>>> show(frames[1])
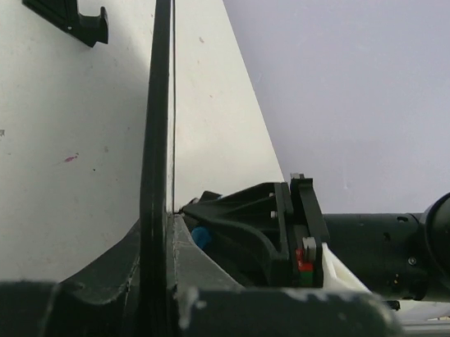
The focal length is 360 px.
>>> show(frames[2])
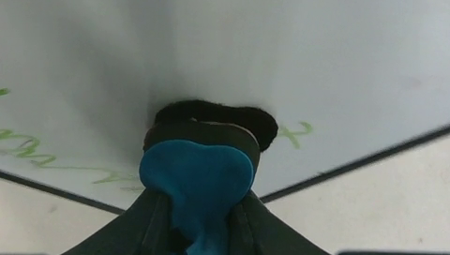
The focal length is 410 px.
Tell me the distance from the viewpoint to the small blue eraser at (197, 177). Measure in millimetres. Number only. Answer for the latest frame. 117
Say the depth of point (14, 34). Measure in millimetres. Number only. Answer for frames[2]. 108
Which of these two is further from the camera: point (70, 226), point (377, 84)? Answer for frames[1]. point (377, 84)
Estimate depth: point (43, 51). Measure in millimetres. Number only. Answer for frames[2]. 113
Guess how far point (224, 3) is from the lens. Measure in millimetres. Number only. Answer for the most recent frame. 94
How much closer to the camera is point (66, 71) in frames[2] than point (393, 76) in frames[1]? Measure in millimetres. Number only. 551
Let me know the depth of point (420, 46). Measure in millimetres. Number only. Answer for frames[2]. 108
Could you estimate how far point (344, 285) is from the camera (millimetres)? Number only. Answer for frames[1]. 182
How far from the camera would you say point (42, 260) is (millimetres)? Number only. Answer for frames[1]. 212
